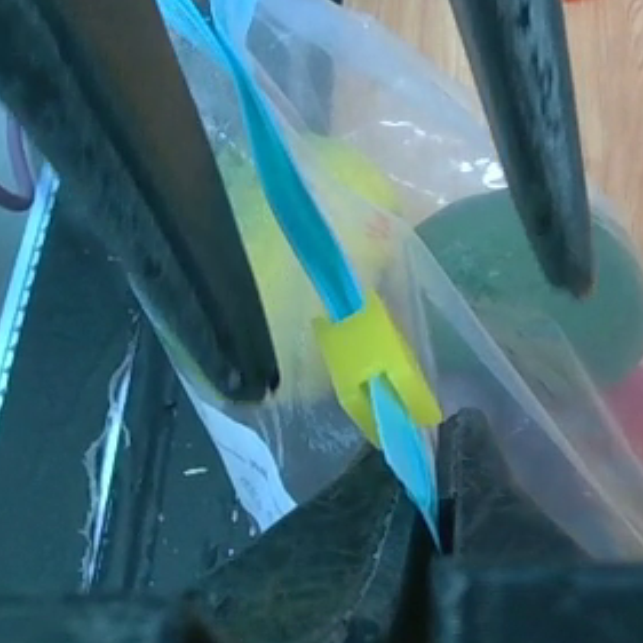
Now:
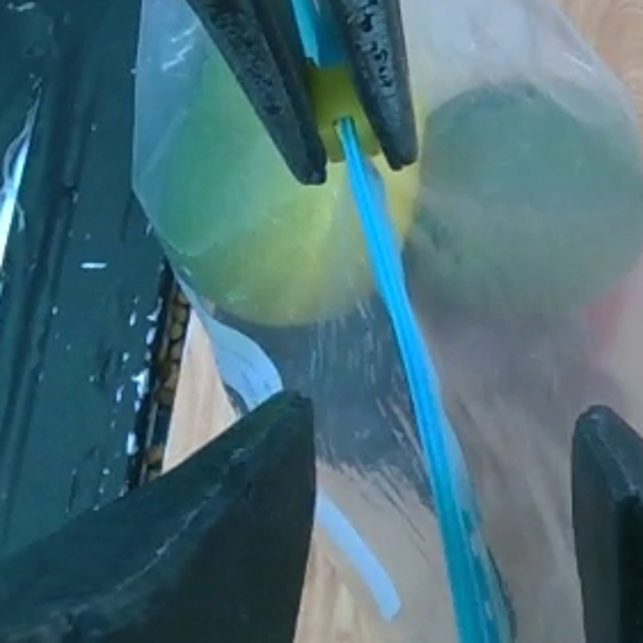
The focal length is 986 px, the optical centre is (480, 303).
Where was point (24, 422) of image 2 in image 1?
hidden
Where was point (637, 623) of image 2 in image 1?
on the gripper
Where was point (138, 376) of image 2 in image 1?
hidden
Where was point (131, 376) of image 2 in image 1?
hidden
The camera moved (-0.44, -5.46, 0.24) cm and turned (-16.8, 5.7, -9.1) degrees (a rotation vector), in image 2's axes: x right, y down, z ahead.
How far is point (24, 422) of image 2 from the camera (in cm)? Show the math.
Match in image 1: hidden, so can't triangulate
Depth by eye ≈ 36.2 cm
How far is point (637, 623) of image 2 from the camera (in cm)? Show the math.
Match in image 1: it moves with the camera, so can't triangulate
Depth by eye ≈ 9.2 cm
